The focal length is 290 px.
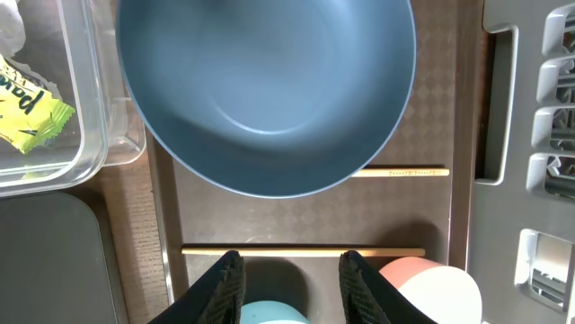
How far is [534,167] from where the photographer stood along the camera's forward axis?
267 millimetres

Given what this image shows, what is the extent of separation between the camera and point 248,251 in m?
0.256

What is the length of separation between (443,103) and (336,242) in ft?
0.580

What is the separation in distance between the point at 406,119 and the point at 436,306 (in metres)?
0.178

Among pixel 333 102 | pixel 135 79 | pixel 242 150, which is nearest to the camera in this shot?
pixel 135 79

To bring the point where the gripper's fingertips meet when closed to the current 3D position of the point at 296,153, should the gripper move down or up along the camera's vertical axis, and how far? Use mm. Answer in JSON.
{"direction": "up", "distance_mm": 41}

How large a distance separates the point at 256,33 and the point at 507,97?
24.7 cm

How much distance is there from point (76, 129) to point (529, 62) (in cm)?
37.3

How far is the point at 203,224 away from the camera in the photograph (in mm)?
243

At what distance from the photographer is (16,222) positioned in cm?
20.6

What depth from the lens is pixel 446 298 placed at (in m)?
0.271

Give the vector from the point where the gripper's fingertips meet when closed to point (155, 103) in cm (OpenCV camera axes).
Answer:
(-8.8, -7.3, 9.8)

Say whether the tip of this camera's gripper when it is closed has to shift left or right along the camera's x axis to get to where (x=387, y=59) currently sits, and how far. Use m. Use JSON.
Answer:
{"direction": "right", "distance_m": 0.079}

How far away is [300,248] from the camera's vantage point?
27.1 cm

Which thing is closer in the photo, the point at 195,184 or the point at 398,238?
the point at 195,184

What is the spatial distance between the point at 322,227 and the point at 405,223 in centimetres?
9.3

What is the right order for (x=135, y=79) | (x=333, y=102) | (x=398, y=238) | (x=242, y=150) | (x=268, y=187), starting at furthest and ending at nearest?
1. (x=398, y=238)
2. (x=333, y=102)
3. (x=242, y=150)
4. (x=268, y=187)
5. (x=135, y=79)

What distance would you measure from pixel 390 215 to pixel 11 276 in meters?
0.316

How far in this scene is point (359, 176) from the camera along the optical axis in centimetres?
27.9

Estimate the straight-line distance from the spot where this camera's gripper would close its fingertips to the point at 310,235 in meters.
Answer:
0.182

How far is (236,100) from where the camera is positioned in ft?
0.770

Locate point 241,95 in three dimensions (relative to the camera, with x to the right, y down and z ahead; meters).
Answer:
(-0.039, -0.054, 0.235)

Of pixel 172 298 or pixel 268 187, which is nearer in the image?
pixel 268 187

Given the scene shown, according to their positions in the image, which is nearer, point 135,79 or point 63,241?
point 135,79

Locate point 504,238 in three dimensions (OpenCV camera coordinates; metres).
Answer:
(0.221, 0.078, 0.297)

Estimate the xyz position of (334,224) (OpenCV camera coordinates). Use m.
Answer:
(0.043, 0.059, 0.278)

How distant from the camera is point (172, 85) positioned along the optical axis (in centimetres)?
21.1
